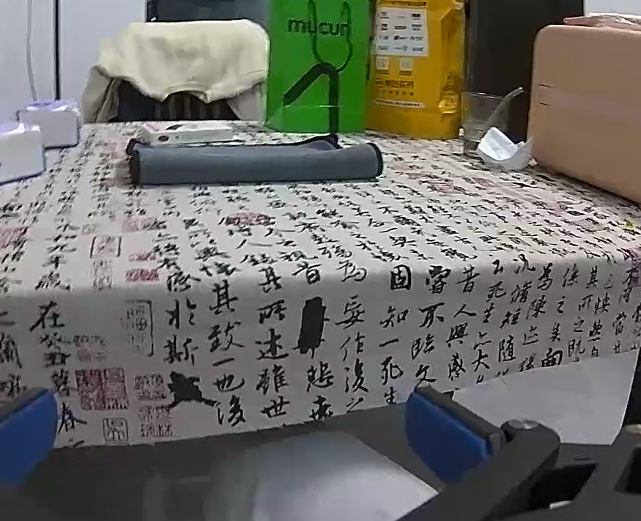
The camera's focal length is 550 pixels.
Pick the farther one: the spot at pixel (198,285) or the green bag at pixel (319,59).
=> The green bag at pixel (319,59) is deeper.
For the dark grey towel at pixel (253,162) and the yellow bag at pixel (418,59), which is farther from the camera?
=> The farther one is the yellow bag.
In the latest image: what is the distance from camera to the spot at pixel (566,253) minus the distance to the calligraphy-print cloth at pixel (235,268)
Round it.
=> By about 9 cm.
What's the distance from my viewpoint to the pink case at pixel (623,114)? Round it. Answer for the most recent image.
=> Roughly 67 cm from the viewpoint.
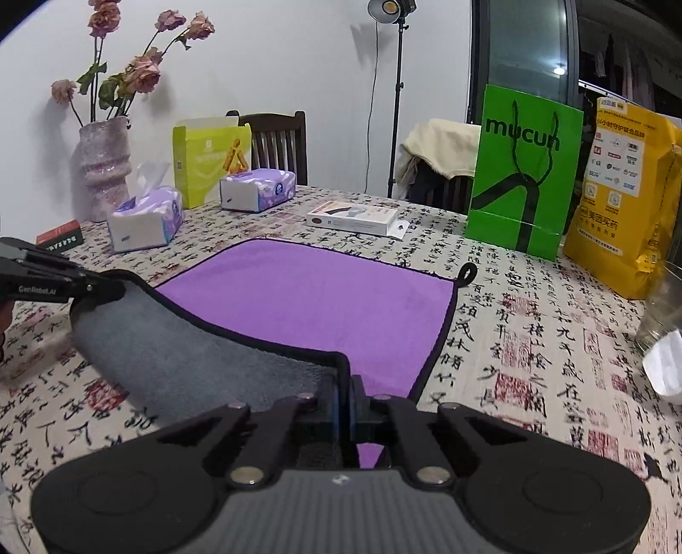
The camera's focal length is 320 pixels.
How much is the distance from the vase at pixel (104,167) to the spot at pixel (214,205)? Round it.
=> About 30 cm, straight-line.
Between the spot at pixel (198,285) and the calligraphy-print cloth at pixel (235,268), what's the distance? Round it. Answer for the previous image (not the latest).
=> It's about 3 cm.
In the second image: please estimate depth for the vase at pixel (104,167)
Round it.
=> Its depth is about 51 cm.
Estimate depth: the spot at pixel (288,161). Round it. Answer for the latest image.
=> Estimated at 124 cm.
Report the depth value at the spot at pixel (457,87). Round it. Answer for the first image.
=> It's roughly 108 cm from the lens.
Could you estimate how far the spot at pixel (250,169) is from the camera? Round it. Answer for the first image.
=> That's 61 cm.
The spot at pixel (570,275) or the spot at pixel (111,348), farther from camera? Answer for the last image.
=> The spot at pixel (570,275).
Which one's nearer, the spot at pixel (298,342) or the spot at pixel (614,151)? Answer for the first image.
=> It's the spot at pixel (298,342).
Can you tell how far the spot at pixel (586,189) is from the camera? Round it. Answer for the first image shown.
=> Its depth is about 76 cm.
